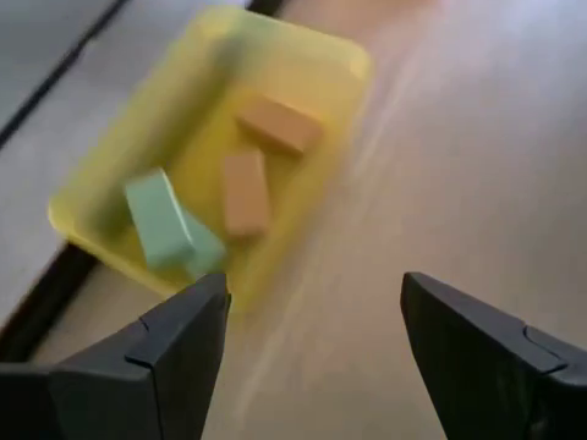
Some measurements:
Find the real distance, not the image one, between the surface at (190, 174) and the green block at (163, 223). (Unit: mm)
Answer: Around 109 millimeters
How far back from the lens is the green block at (163, 223)? (Unit: mm)
Answer: Around 183 millimeters
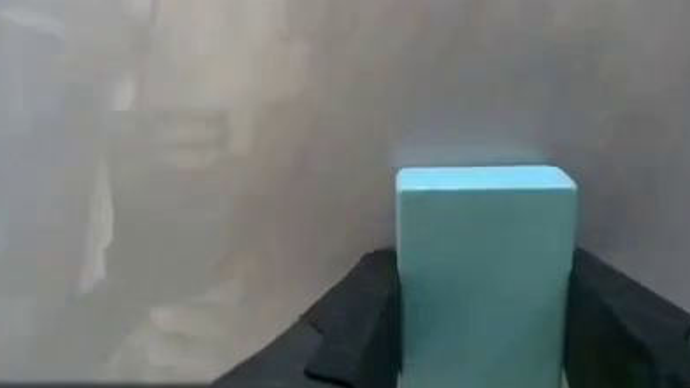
Find the real distance, not the image one, between the upright light-teal rectangular block at (481, 295) and the surface at (374, 304). (Unit: mm)
Answer: Around 22 millimeters
How far back from the lens is the upright light-teal rectangular block at (481, 295)? (Unit: mm)
Answer: Around 93 millimeters
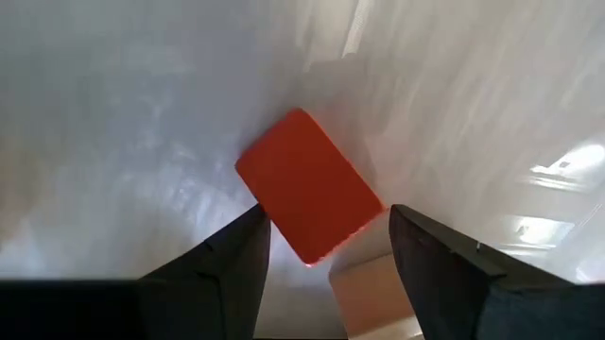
Find the real distance, not the image one, between the surface at (242, 321) and the red flat block at (309, 185). (Unit: mm)
Answer: Around 41 millimeters
How far back from the lens is the tan block at (372, 297)? (Unit: mm)
Answer: Around 125 millimeters
